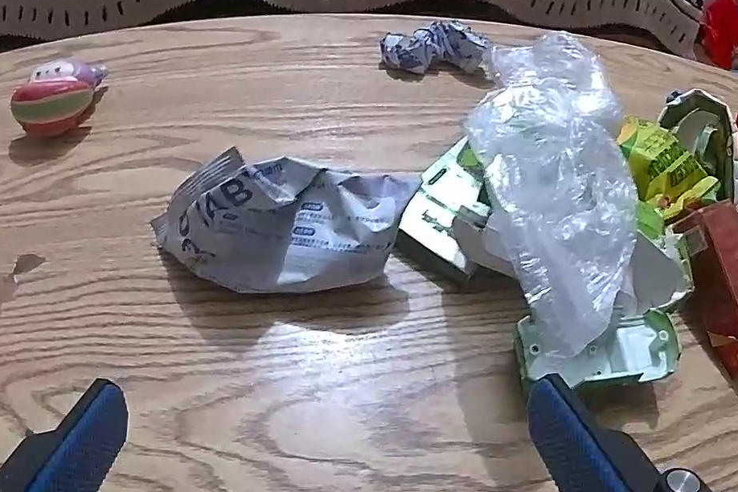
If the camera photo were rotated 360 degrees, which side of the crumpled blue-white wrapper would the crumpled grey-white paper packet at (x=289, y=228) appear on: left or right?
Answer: left
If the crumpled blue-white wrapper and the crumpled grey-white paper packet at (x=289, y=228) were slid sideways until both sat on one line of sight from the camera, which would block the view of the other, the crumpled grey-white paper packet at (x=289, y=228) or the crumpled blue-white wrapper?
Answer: the crumpled grey-white paper packet
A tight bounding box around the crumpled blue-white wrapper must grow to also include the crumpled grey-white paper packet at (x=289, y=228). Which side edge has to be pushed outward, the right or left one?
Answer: left
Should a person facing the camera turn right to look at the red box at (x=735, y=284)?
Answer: no
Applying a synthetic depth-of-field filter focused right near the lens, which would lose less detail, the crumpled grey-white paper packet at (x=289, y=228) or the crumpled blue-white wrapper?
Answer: the crumpled grey-white paper packet
